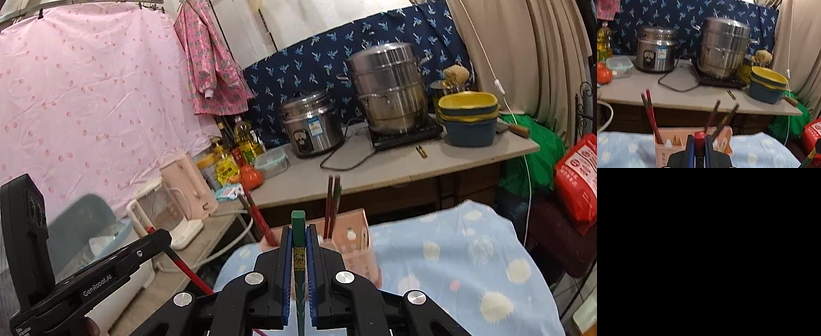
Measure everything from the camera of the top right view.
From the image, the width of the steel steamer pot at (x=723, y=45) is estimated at 268 millimetres.
